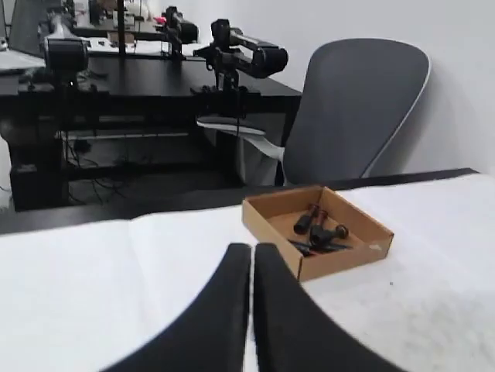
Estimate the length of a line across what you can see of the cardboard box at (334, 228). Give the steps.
Real span ≈ 16.5 cm
Endpoints: (260, 241), (376, 221)
Span in the image = √((376 - 260)² + (241 - 221)²) = 118 px
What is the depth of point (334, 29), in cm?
133.8
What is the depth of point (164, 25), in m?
2.11
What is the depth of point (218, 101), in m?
1.36
